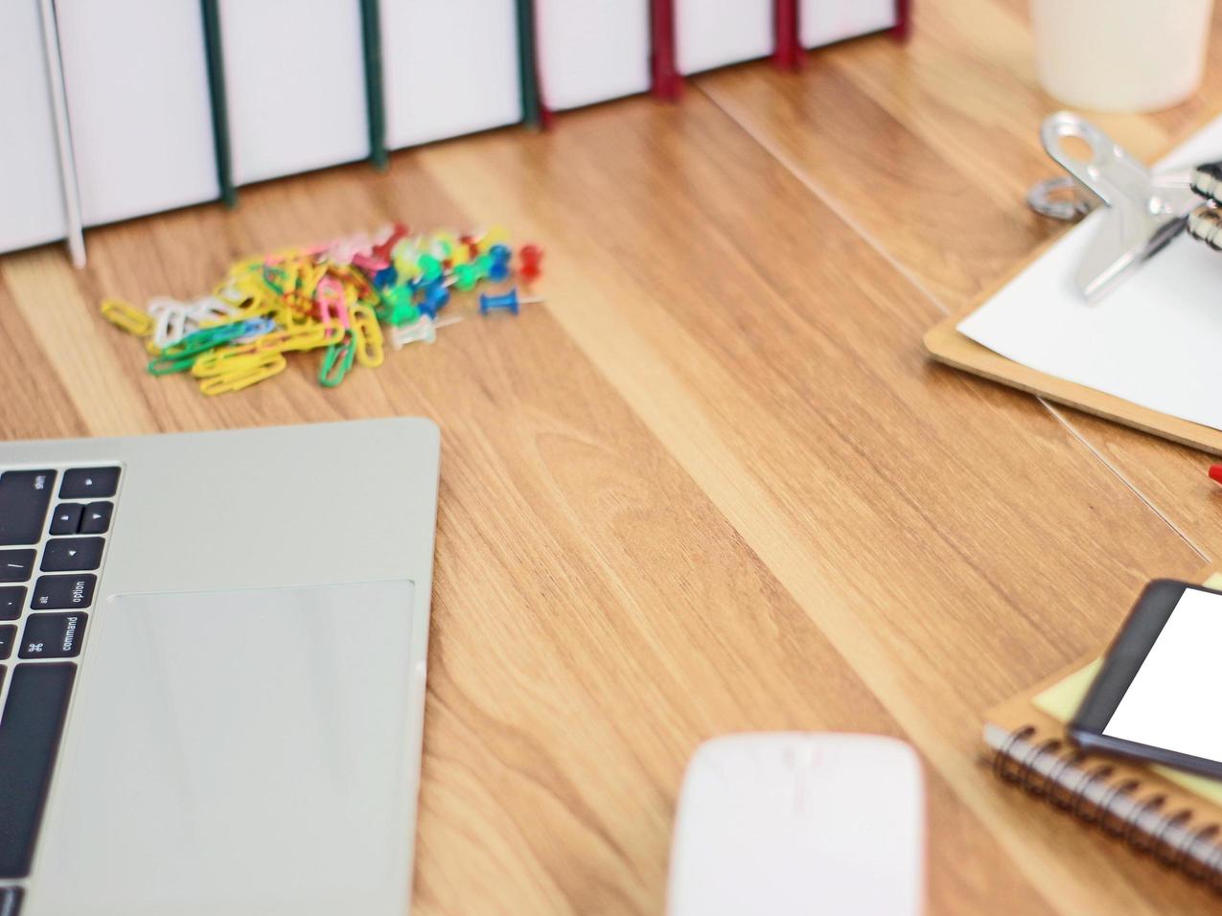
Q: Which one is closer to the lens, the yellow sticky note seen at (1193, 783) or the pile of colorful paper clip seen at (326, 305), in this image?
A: yellow sticky note
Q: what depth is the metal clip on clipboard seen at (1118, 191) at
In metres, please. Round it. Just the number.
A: 0.78
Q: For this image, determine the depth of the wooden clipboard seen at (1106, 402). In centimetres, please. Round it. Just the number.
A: 71
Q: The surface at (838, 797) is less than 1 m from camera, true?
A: Yes.
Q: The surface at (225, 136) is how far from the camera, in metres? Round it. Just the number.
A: 0.81
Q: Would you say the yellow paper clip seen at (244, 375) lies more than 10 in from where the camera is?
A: Yes.
